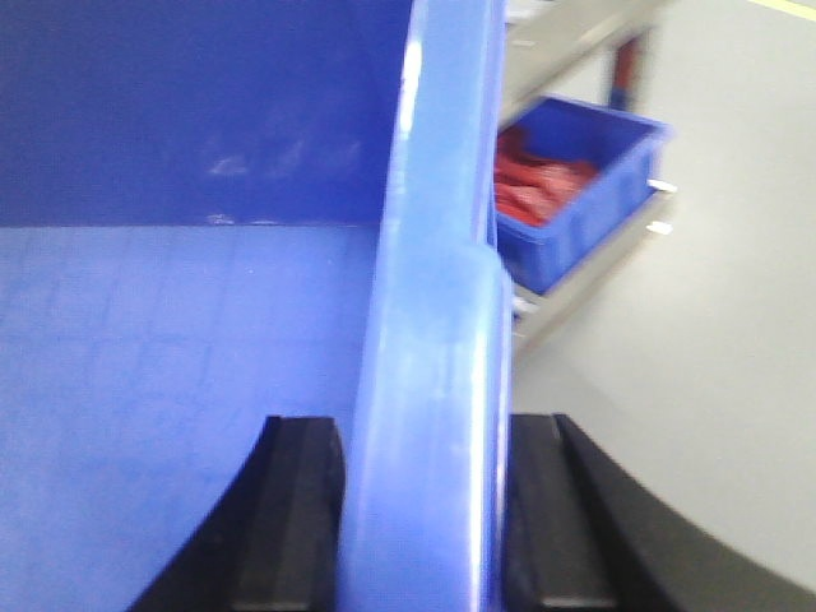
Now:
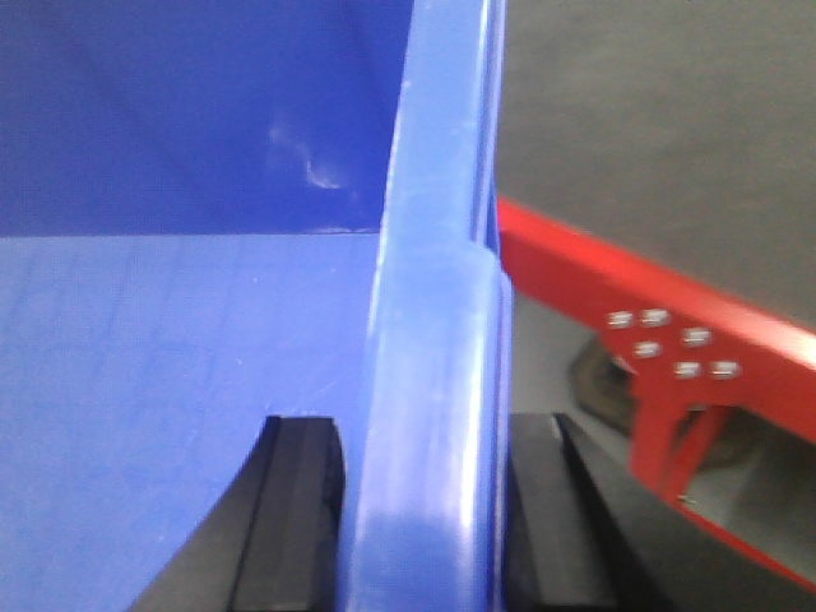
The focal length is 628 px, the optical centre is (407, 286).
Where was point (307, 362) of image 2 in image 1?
[313, 359]
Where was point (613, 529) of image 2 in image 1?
on the gripper
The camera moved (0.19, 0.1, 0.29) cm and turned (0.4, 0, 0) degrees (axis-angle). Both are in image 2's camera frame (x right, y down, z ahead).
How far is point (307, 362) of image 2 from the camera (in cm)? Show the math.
Match in image 1: (313, 359)
Lens distortion: small
Without the rotation = (313, 359) rotated by (-0.4, 0, 0) degrees = (313, 363)
Shift in x = 313 - 307 = 6 px, too small to triangulate
Depth by eye: about 28.9 cm
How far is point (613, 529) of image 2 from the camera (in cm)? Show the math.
Match in image 1: it moves with the camera, so can't triangulate
Depth by eye: about 7.6 cm
